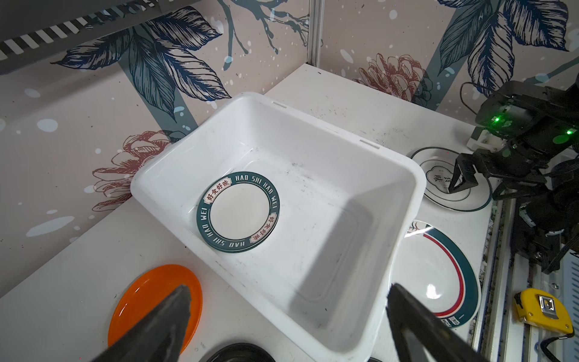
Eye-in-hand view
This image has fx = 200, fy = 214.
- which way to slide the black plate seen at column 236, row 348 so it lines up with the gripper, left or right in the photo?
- Right.
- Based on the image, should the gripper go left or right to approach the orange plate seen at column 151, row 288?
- Left.
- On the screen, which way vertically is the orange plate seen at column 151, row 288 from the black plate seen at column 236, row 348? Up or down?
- Up.
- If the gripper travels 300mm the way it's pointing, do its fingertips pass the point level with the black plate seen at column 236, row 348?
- Yes.
